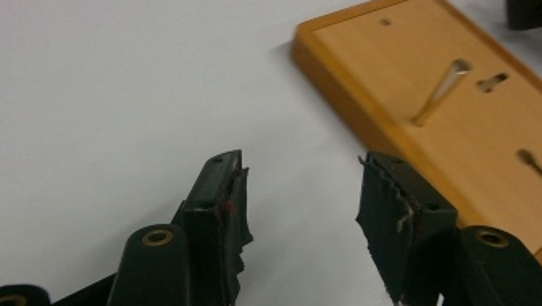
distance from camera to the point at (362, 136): 0.186m
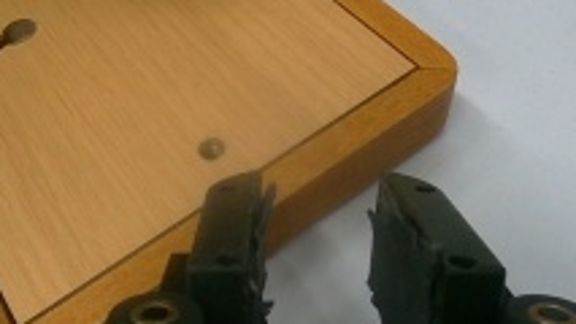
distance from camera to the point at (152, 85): 0.143m
